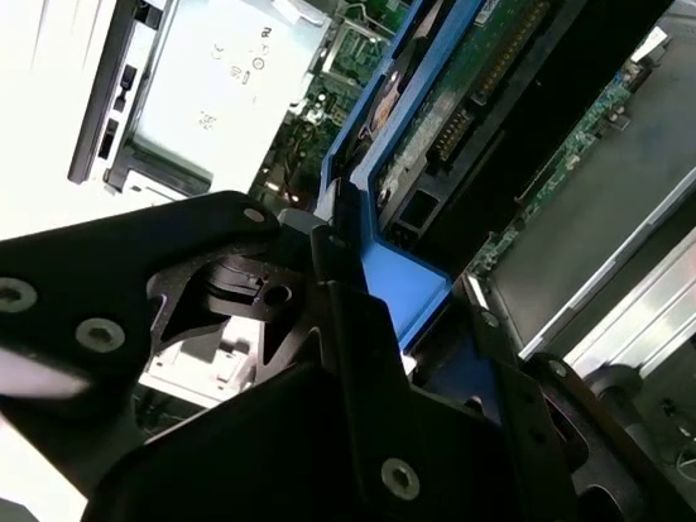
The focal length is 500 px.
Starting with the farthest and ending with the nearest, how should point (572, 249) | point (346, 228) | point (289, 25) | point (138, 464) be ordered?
point (572, 249), point (289, 25), point (346, 228), point (138, 464)

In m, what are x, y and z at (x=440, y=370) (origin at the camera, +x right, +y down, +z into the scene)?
(0.023, 0.028, 0.125)

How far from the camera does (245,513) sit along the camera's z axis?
5.9cm

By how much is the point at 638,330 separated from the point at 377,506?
2.025ft

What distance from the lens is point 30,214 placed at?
1.668 feet

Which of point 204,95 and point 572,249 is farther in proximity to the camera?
point 572,249

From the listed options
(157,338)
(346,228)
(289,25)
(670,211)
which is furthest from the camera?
(670,211)

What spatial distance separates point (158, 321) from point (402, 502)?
54 mm

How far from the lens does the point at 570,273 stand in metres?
0.375

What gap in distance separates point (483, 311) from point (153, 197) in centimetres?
24.2

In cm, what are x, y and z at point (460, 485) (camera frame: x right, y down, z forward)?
(1.7, 3.4, 7.5)

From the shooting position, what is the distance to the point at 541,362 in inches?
4.79

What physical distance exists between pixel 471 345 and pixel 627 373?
0.589 meters

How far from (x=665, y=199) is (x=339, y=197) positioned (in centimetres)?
26.3

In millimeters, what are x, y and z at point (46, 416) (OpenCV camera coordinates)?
(-40, 21, 66)

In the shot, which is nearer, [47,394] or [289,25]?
[47,394]

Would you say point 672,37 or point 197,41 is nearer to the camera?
point 197,41

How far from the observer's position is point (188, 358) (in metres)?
0.412

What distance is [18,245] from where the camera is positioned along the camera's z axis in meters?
0.074

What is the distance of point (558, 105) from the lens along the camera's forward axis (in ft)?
0.370

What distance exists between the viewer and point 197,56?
0.921 feet

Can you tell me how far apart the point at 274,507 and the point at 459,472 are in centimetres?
3.1

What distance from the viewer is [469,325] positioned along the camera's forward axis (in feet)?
0.404
